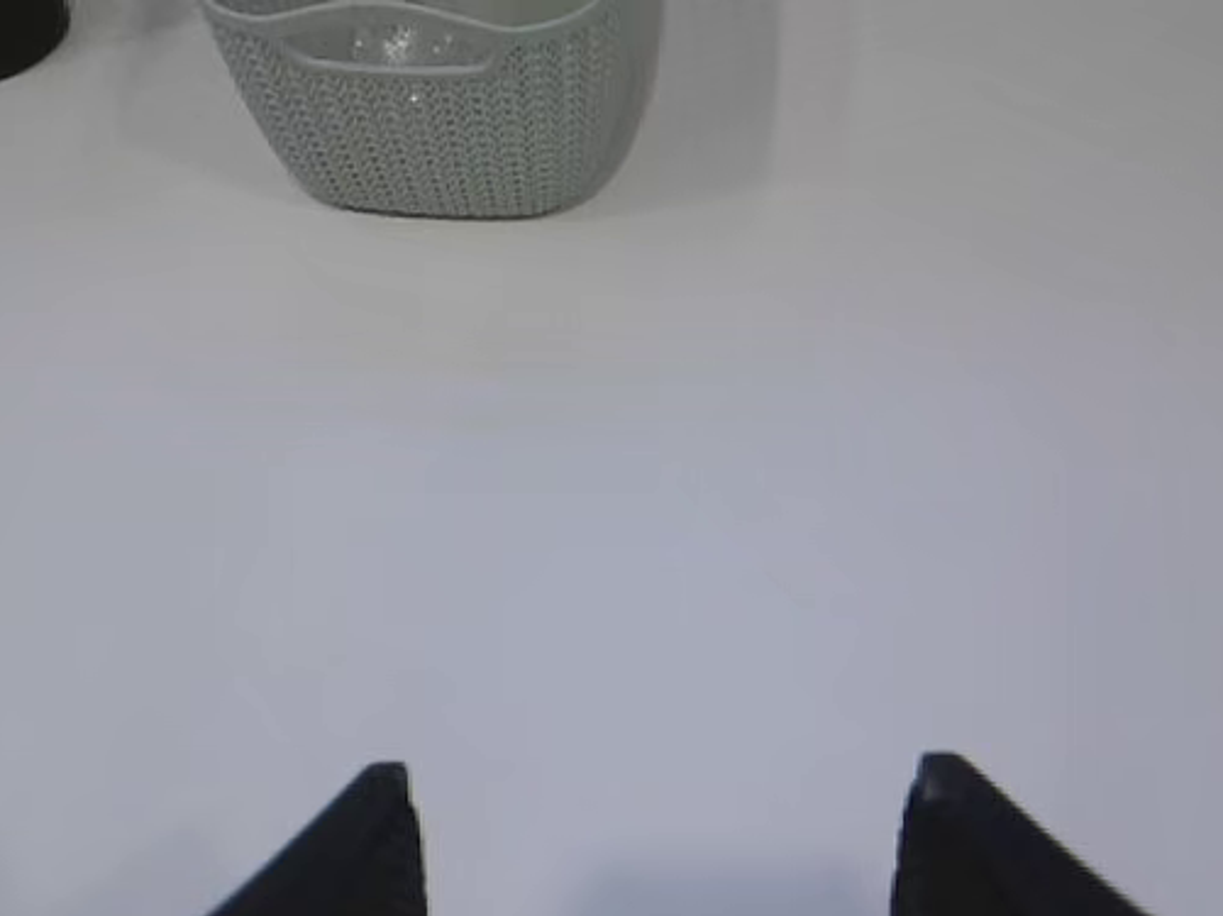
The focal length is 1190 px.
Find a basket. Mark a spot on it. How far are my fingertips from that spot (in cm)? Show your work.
Where the fingertips would meet: at (652, 790), depth: about 12.1 cm
Basket: at (435, 98), depth: about 41.5 cm
Ahead = object depth - fingertip depth = 41.5 - 12.1 = 29.4 cm
Right of the fingertips: about -7.7 cm
Down from the fingertips: about -17.7 cm
Straight-line distance = sqrt(ahead^2 + right^2 + down^2) = sqrt(29.4^2 + (-7.7)^2 + (-17.7)^2) = 35.2 cm
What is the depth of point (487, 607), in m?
0.377
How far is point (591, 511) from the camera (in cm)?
39.8
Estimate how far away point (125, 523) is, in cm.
39.4
